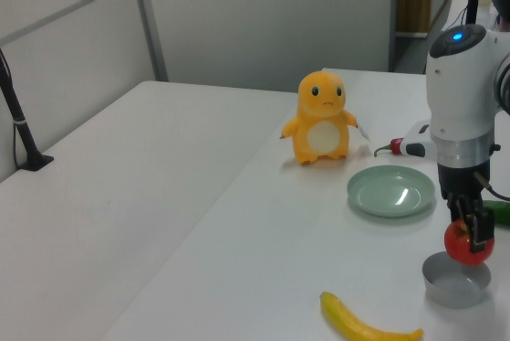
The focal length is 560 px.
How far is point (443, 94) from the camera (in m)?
0.722
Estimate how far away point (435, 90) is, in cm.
73.0
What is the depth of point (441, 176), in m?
0.840
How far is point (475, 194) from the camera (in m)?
0.827
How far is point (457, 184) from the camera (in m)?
0.819
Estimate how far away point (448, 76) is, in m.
0.704
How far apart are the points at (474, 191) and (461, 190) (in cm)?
2.0
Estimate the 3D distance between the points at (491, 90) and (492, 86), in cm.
0.6
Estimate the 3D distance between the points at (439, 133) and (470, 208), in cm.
13.9
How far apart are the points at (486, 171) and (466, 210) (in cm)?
7.3
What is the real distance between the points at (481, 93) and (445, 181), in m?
0.157
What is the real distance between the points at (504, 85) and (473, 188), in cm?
16.6
